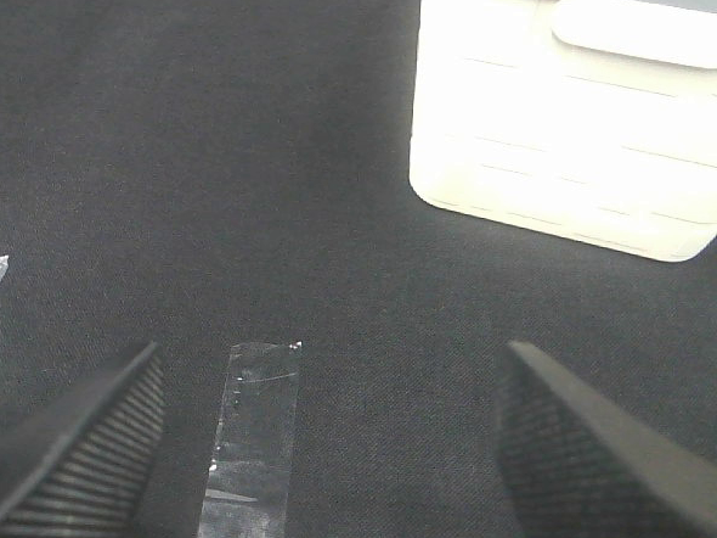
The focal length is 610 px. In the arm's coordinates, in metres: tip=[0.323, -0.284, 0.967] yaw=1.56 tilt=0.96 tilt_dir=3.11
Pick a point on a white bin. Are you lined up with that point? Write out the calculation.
White bin: at (571, 127)
Going straight down, the gripper lands: below the picture
Error right in the picture ≈ 0.148 m
Error up in the picture ≈ 0.202 m
Picture right, in the arm's axes = (cos(yaw), sin(yaw)) = (cos(1.56), sin(1.56)) = (0.011, 1.000)
Picture up, in the arm's axes = (-sin(yaw), cos(yaw)) = (-1.000, 0.011)
Move = error right · picture right + error up · picture up = 0.148 · (0.011, 1.000) + 0.202 · (-1.000, 0.011) = (-0.200, 0.150) m
New position = tip + move = (0.323, -0.284) + (-0.200, 0.150) = (0.123, -0.134) m
Length of the move = √((-0.200)² + 0.150²) = 0.250 m
Lined up (within 0.02 m)? 0.250 ≥ 0.02, so no
